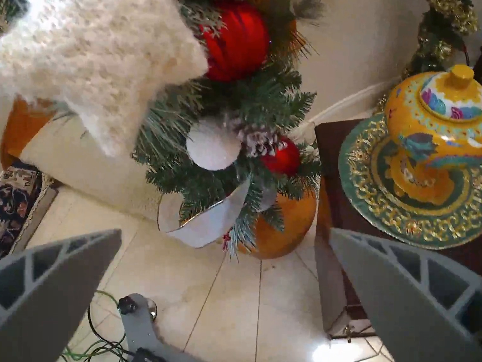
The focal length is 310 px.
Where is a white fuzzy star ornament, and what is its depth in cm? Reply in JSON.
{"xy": [102, 38], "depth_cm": 13.1}
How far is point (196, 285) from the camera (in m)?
1.126
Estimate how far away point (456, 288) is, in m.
0.070
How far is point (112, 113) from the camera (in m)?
0.148
